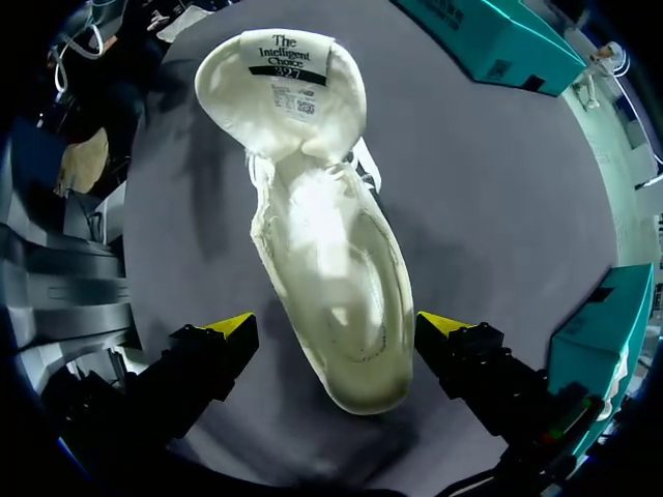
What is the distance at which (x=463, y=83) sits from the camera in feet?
0.740

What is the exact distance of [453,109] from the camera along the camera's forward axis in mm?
221

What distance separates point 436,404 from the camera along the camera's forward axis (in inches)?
7.14

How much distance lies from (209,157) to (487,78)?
1.389 feet

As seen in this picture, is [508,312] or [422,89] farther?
[422,89]

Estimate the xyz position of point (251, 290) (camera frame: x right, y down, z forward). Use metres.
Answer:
(-0.088, 0.054, 0.212)

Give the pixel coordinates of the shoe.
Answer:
[332,260]

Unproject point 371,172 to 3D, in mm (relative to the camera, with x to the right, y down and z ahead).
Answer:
(35, -67, 213)

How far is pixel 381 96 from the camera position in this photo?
0.752 feet

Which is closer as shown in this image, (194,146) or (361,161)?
(361,161)

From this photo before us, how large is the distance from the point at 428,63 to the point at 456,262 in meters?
0.294

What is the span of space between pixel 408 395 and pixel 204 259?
10.92 inches

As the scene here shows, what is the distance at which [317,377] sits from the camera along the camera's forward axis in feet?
0.647

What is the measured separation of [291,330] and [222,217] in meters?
0.145

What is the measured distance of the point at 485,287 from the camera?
19.4 centimetres

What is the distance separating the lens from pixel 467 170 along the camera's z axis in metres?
0.210

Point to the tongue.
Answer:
(282, 78)

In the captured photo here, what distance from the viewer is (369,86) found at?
0.233 metres

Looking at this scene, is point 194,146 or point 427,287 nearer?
point 427,287
